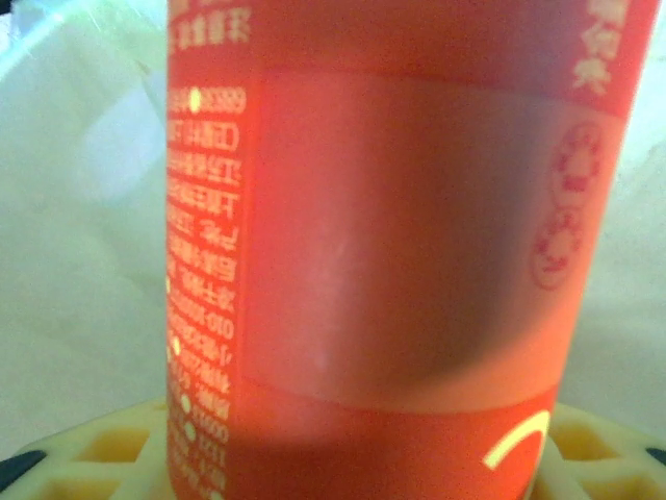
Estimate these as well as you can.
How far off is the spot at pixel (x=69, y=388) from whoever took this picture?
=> ~30.6 centimeters
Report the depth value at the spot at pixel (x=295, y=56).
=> ~4.3 centimeters
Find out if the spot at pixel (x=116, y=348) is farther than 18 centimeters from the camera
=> yes
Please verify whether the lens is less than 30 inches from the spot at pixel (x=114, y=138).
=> yes
